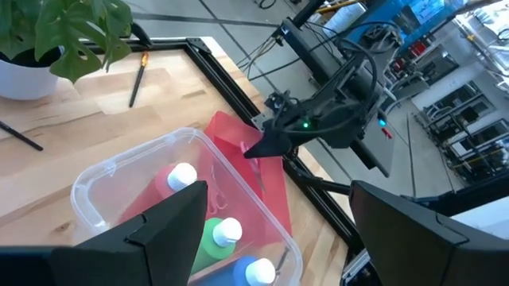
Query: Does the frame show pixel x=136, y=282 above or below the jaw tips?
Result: In the frame, pixel x=136, y=282 is below the jaw tips.
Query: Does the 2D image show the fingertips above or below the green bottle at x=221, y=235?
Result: In the 2D image, the fingertips are above the green bottle at x=221, y=235.
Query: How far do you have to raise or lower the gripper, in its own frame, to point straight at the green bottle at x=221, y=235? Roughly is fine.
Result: Go 14 centimetres down.
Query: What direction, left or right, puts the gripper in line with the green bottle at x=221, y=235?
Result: Left, judging by the image.
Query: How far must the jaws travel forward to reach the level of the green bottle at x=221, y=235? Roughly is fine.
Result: I'd say 14 centimetres.
